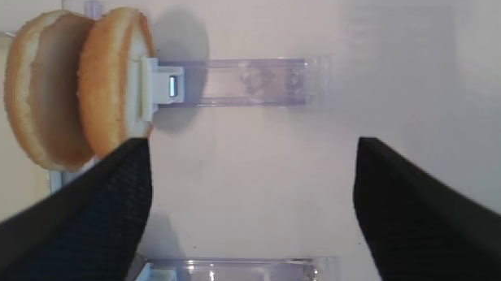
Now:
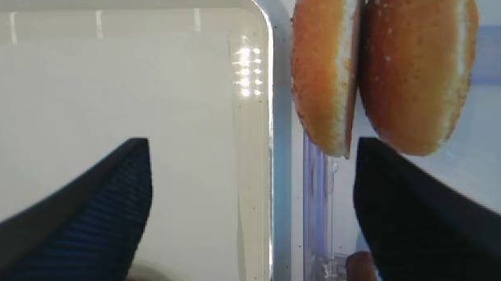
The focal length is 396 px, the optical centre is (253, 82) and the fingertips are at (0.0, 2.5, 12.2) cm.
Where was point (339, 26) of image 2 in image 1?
[19, 72]
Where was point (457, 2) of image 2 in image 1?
[111, 52]
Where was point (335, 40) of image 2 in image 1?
[16, 82]
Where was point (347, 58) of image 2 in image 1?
[27, 95]
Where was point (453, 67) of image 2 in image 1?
[108, 99]
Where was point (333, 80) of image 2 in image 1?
[18, 113]
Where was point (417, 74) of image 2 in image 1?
[88, 105]
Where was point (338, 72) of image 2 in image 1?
[21, 107]
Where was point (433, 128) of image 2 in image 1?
[104, 143]
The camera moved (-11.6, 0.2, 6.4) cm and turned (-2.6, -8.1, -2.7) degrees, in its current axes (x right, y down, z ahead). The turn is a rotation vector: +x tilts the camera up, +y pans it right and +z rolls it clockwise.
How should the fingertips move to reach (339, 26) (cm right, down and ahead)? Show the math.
In image 1: (19, 72)
Lens distortion: small
With the camera's turn undone = (19, 72) rotated by (2.6, 8.1, 2.7) degrees = (90, 46)
Shift in x = 90 - 339 = -249 px
Pixels from centre = 90 - 253 = -163 px
Depth = (focal length * move right - pixels from centre * move ahead) / shift = (396 * (-11.6) - (-163) * 6.4) / (-249) = (-4593.6 - (-1043.2)) / (-249) = -3550.4 / (-249) = 14.3 cm
Right of the camera = (x - centre x) * depth / focal length = (339 - 253) * 14.3 / 396 = 3.1 cm
Down from the camera = (y - centre y) * depth / focal length = (26 - 82) * 14.3 / 396 = -2.0 cm
From the fingertips = (right, down, depth) - fingertips = (3.1, -2.0, 14.3) - (0.0, 2.5, 12.2) = (3.1, -4.5, 2.1) cm
If I closed now, would that point be between the fingertips? no
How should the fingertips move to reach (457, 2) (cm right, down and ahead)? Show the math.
In image 1: (111, 52)
Lens distortion: small
With the camera's turn undone = (111, 52) rotated by (2.6, 8.1, 2.7) degrees = (173, 30)
Shift in x = 173 - 457 = -284 px
Pixels from centre = 173 - 253 = -80 px
Depth = (focal length * move right - pixels from centre * move ahead) / shift = (396 * (-11.6) - (-80) * 6.4) / (-284) = (-4593.6 - (-512)) / (-284) = -4081.6 / (-284) = 14.4 cm
Right of the camera = (x - centre x) * depth / focal length = (457 - 253) * 14.4 / 396 = 7.4 cm
Down from the camera = (y - centre y) * depth / focal length = (2 - 82) * 14.4 / 396 = -2.9 cm
From the fingertips = (right, down, depth) - fingertips = (7.4, -2.9, 14.4) - (0.0, 2.5, 12.2) = (7.4, -5.4, 2.2) cm
If I closed now, would that point be between the fingertips? no
